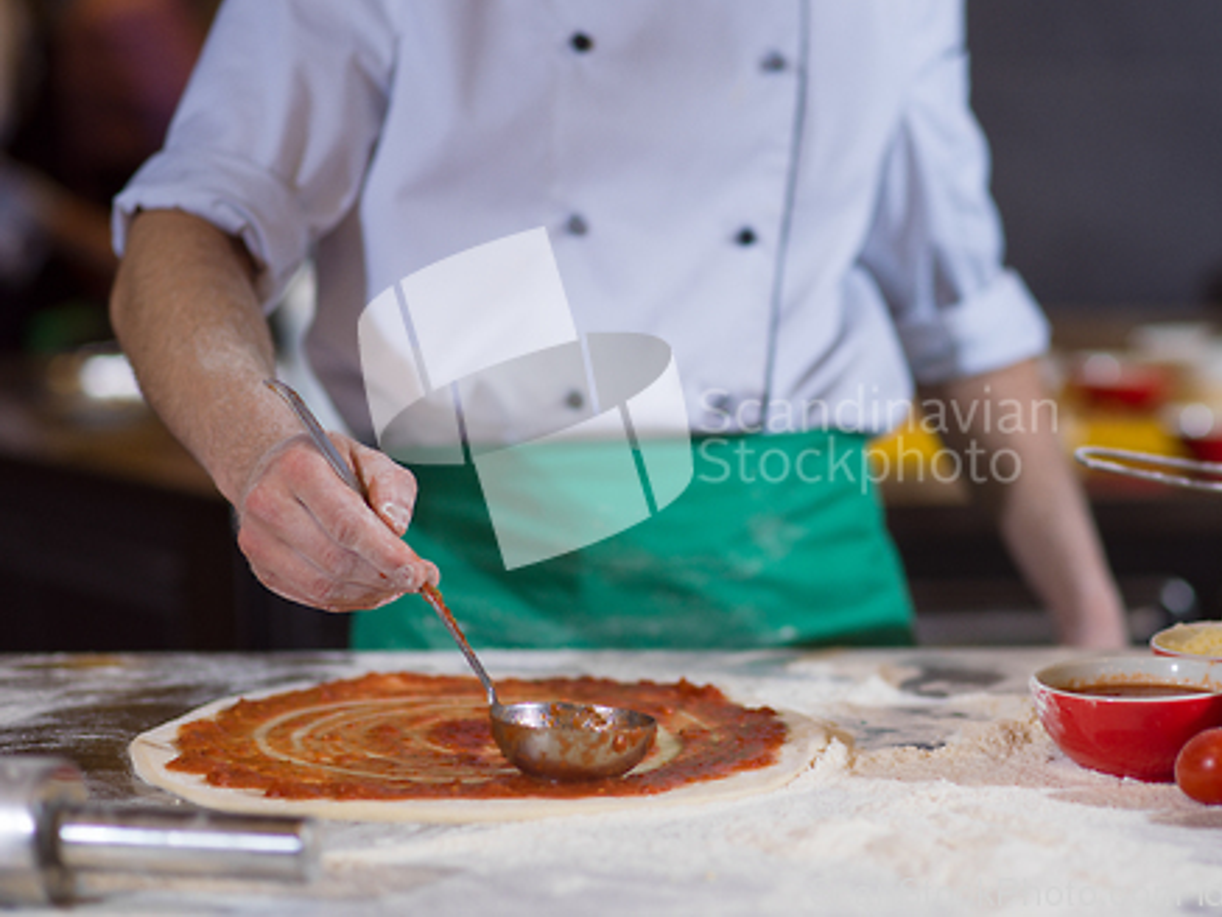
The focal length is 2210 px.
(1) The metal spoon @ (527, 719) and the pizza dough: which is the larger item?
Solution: the pizza dough
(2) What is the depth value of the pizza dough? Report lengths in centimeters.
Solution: 127.8 centimeters
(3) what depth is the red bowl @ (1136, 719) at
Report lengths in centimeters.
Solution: 114.1 centimeters
